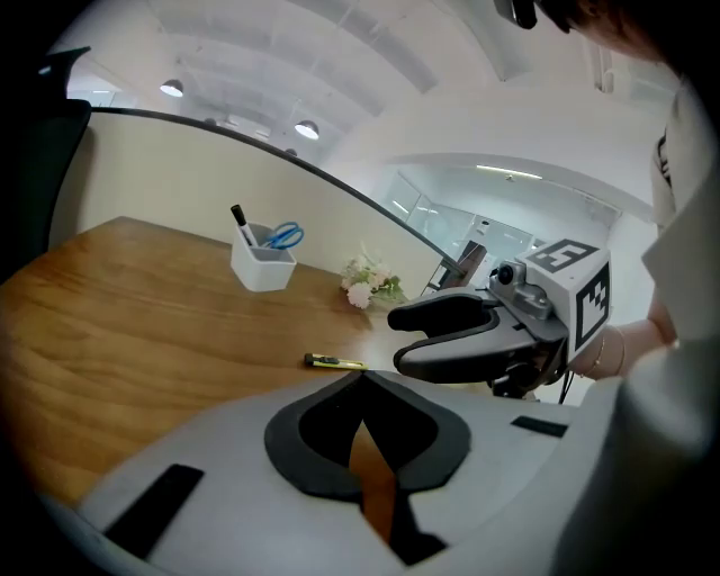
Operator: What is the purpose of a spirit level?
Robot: A spirit level is used to check whether a surface is perfectly horizontal or vertical.
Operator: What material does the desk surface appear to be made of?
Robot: The desk surface appears to be made of wood.
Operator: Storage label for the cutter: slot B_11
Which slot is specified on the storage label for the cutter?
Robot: The storage label specifies slot B_11.
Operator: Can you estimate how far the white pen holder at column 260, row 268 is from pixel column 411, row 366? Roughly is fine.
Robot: 262 mm
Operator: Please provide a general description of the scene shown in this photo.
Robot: The photo shows a wide-angle view of a brown desk in a bright indoor space with a white ceiling and hanging lamps. On the desk are a container of stationery, a small cutter and some pale flowers. A gripper is visible in the foreground, and a person at the right is using a second gripper bearing black-and-white markers.
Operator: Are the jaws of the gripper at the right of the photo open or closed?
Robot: The jaws of the gripper at the right are open.
